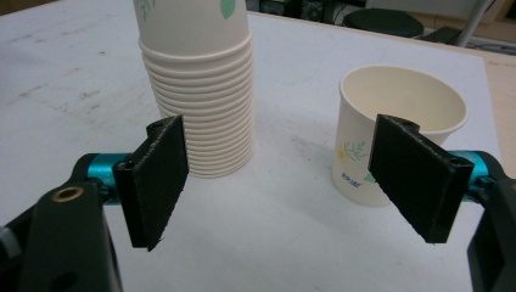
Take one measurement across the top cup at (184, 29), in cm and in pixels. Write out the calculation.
Actual size: about 6.2 cm
Edge pixels: (139, 29), (248, 29)
Size in the image = 248 - 139 = 109 px
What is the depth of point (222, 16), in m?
0.139
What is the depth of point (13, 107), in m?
0.286
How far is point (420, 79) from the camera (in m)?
0.177
